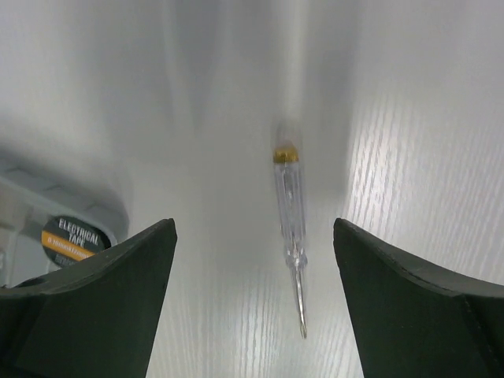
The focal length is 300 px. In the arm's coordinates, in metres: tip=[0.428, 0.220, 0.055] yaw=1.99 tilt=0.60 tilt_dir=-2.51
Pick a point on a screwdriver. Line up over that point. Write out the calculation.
Screwdriver: at (288, 209)
Where the gripper would land: (259, 199)
Error right in the picture ≈ 0.019 m
Error up in the picture ≈ -0.005 m
Picture right, in the arm's axes = (cos(yaw), sin(yaw)) = (cos(1.99), sin(1.99)) = (-0.407, 0.913)
Picture up, in the arm's axes = (-sin(yaw), cos(yaw)) = (-0.913, -0.407)
Move = error right × picture right + error up × picture up = 0.019 × (-0.407, 0.913) + (-0.005) × (-0.913, -0.407) = (-0.003, 0.019) m
New position = tip + move = (0.428, 0.220) + (-0.003, 0.019) = (0.425, 0.239) m
Distance to move = √((-0.003)² + 0.019²) = 0.019 m
Lined up before the move (within 0.02 m)? 0.019 < 0.02, so yes
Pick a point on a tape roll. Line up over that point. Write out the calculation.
Tape roll: at (72, 238)
Where the gripper would land: (259, 199)
Error right in the picture ≈ -0.118 m
Error up in the picture ≈ -0.024 m
Picture right, in the arm's axes = (cos(yaw), sin(yaw)) = (cos(1.99), sin(1.99)) = (-0.407, 0.913)
Picture up, in the arm's axes = (-sin(yaw), cos(yaw)) = (-0.913, -0.407)
Move = error right × picture right + error up × picture up = -0.118 × (-0.407, 0.913) + (-0.024) × (-0.913, -0.407) = (0.070, -0.098) m
New position = tip + move = (0.428, 0.220) + (0.070, -0.098) = (0.498, 0.122) m
Distance to move = √(0.070² + (-0.098)²) = 0.120 m
Lined up before the move (within 0.02 m)? 0.120 ≥ 0.02, so no
